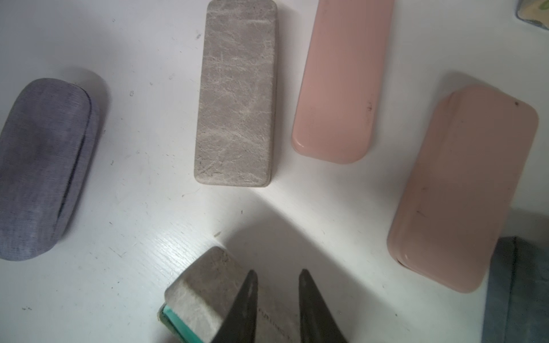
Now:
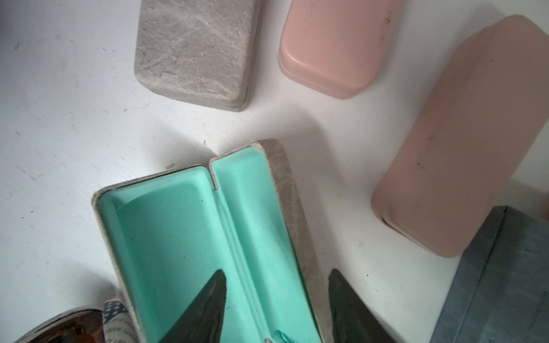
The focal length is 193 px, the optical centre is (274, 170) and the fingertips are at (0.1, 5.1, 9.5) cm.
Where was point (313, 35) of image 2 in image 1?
[315, 127]
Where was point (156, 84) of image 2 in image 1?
[209, 181]
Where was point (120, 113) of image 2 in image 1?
[179, 198]
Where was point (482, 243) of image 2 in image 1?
[501, 275]
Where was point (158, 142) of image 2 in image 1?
[207, 217]
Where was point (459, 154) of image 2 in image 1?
[452, 199]
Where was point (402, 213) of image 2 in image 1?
[413, 256]
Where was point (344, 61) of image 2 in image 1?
[342, 141]
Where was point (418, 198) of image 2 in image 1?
[424, 241]
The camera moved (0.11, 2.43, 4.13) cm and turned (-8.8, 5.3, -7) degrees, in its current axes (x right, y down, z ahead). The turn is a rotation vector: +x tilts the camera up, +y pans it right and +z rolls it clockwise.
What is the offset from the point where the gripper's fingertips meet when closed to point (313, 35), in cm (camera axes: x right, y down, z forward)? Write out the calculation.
In image 1: (315, 127)
Lens distortion: small
With the camera's turn undone = (315, 127) rotated by (8.8, -5.3, 7) degrees = (305, 100)
Disparity in y = 100 - 35 = 65 px
Pixels from centre = 100 - 170 = -70 px
Depth = (focal length × move down - pixels from centre × move ahead) / disparity = (193 × 2.43 - (-70) × 4.13) / 65 = (468.99 - (-289.1)) / 65 = 758.09 / 65 = 11.7 cm
Right of the camera ≈ 2.4 cm
Down from the camera ≈ -7.7 cm
From the fingertips = (right, down, depth) - fingertips = (2.4, -7.7, 11.7) - (0.1, 5.1, 9.5) = (2.3, -12.8, 2.2) cm
Between the fingers? no
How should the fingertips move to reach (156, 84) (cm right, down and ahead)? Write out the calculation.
In image 1: (209, 181)
Lens distortion: small, but non-square pixels can throw off triangulation
Depth ≈ 11.4 cm
Right of the camera ≈ -7.0 cm
Down from the camera ≈ -4.7 cm
From the fingertips = (right, down, depth) - fingertips = (-7.0, -4.7, 11.4) - (0.1, 5.1, 9.5) = (-7.1, -9.8, 1.9) cm
Between the fingers? no
